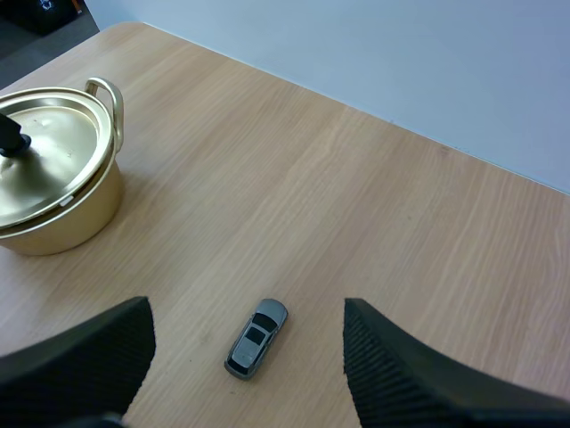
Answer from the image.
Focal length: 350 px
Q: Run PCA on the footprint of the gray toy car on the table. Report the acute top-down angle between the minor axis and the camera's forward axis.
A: 61 degrees
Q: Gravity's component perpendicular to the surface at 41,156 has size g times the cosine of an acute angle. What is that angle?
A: 9 degrees
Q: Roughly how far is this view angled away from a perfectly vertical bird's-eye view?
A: 33 degrees
